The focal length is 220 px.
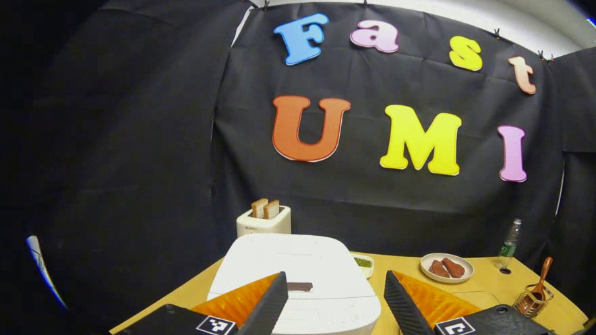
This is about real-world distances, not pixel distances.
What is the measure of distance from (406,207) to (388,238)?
154 mm

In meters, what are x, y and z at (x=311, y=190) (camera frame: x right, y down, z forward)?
(0.047, 0.095, 0.785)

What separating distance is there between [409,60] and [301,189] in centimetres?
75.0

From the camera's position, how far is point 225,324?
0.06 m

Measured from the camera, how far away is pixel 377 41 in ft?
2.41

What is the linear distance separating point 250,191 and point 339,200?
34.6cm

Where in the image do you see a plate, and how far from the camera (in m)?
(447,267), 0.470 m

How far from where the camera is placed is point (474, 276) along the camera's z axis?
39.6cm

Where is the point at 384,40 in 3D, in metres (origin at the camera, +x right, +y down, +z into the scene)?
(0.330, -0.638, 0.727)

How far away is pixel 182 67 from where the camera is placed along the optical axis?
2.132 ft

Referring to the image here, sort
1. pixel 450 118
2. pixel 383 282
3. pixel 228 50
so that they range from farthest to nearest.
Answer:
pixel 228 50, pixel 450 118, pixel 383 282

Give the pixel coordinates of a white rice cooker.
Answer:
[305, 304]

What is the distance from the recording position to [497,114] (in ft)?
1.86

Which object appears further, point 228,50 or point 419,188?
point 228,50

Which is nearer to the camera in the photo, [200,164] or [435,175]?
[435,175]

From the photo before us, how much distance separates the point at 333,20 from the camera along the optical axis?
2.544ft

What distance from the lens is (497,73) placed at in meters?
0.55

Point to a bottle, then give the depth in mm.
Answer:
[508,245], 382 mm

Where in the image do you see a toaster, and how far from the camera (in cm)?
(263, 225), 52.2 cm

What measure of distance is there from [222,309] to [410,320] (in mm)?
95

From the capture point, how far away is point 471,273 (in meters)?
0.38
